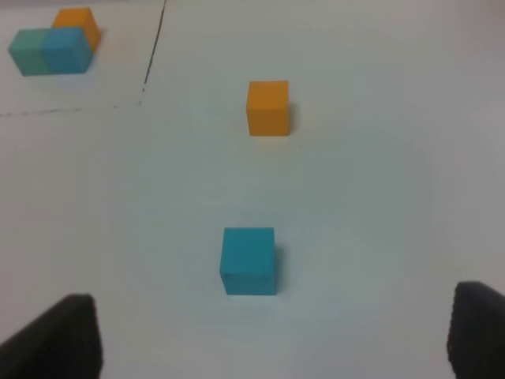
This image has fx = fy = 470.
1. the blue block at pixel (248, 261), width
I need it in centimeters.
4.2 centimetres
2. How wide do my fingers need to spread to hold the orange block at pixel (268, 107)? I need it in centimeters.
4.2 centimetres
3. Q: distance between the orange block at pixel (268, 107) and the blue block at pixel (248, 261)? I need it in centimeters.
17.8 centimetres
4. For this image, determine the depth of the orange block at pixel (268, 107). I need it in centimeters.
47.3 centimetres
